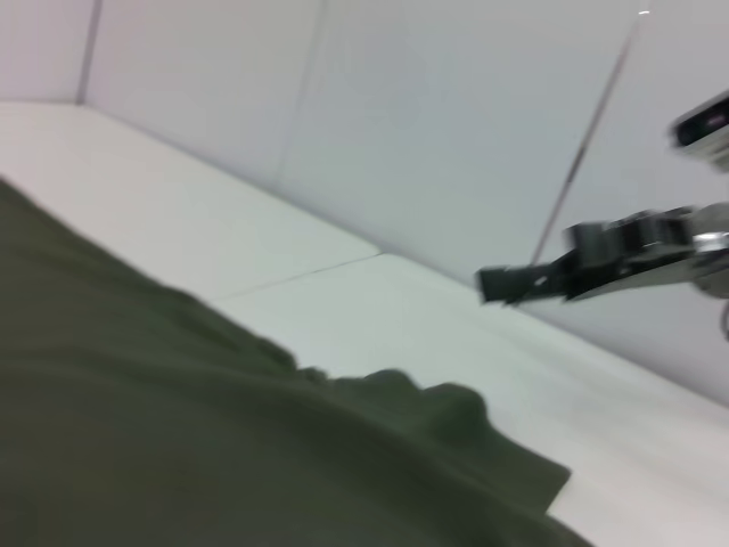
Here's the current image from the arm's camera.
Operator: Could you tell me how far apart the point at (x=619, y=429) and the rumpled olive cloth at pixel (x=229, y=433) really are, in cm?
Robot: 36.8 cm
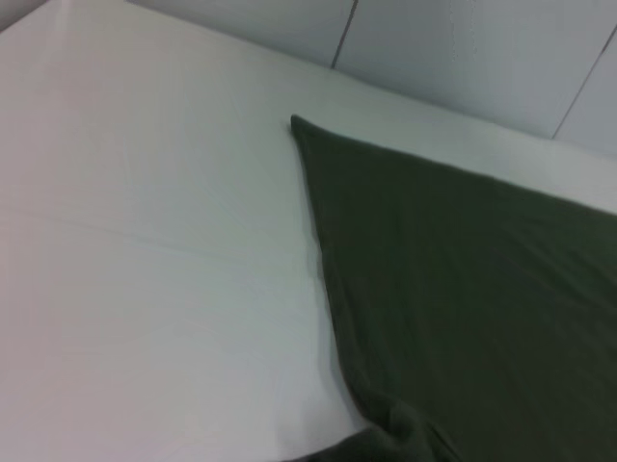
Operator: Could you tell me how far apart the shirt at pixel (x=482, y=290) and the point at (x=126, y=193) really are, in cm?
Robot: 25.9 cm
